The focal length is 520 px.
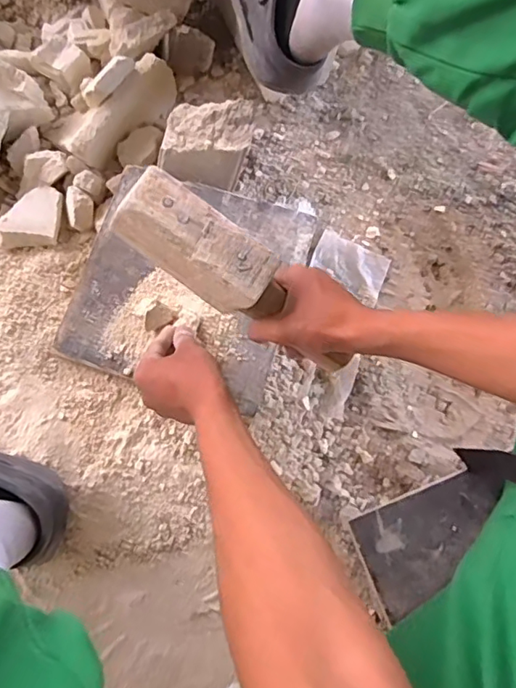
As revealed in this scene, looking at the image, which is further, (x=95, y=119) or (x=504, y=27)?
(x=95, y=119)

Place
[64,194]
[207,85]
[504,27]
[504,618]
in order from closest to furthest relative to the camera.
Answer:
[504,618] < [504,27] < [64,194] < [207,85]

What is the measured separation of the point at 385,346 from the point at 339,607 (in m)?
0.208

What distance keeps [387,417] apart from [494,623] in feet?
1.027

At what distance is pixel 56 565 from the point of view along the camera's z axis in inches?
21.24

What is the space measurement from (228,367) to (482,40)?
0.387 meters

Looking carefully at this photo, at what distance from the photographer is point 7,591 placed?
0.354m

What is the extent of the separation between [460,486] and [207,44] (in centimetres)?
62.0

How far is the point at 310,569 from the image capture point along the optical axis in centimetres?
30.7

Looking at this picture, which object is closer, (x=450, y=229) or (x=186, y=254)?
(x=186, y=254)

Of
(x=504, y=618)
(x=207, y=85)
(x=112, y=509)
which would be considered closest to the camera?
(x=504, y=618)

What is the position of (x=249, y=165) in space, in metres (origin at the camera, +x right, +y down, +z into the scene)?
(-0.012, -0.248, 0.704)

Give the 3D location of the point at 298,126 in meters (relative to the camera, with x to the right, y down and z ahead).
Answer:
(0.058, -0.312, 0.723)

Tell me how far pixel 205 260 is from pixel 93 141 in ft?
1.039

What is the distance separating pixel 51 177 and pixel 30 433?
1.033 feet

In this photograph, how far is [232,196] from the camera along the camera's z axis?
612mm

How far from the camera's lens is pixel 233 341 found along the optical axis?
0.587 m

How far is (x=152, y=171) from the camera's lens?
40.8 cm

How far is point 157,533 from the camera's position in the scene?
57.4 cm

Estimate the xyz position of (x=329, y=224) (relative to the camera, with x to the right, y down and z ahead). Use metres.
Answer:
(0.094, -0.161, 0.688)

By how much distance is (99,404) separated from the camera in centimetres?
58.1

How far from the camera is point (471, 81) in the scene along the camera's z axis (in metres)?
0.438

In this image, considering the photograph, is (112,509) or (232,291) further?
(112,509)
